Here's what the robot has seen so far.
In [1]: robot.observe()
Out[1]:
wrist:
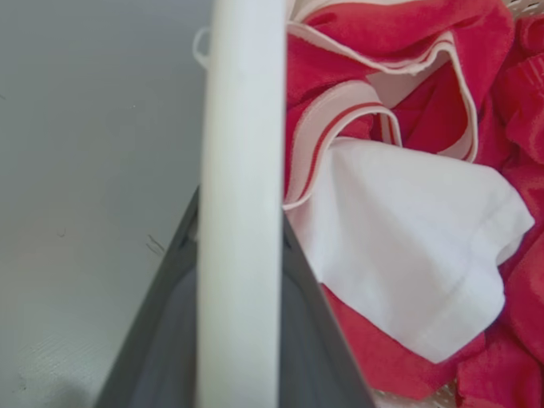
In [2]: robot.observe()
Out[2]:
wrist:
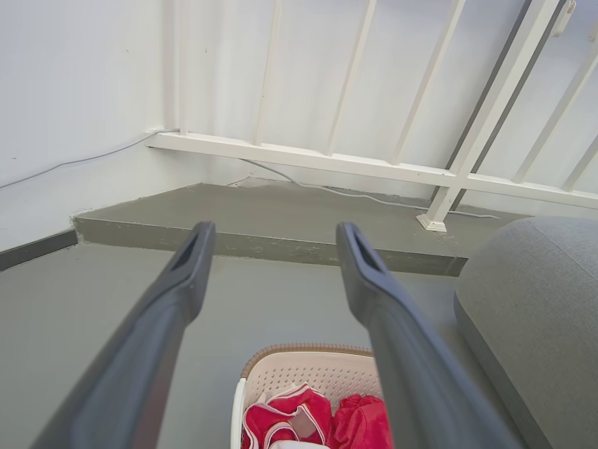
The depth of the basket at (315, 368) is 49 cm.
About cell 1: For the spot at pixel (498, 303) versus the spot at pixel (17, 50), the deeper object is the spot at pixel (17, 50).
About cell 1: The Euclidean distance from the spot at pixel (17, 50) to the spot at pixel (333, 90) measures 16 cm.
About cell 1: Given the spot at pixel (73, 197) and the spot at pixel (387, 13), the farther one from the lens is the spot at pixel (73, 197).
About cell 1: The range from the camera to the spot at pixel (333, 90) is 15 cm.
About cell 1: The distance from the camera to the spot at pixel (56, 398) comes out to 19 cm.
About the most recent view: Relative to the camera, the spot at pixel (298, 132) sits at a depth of 102 cm.
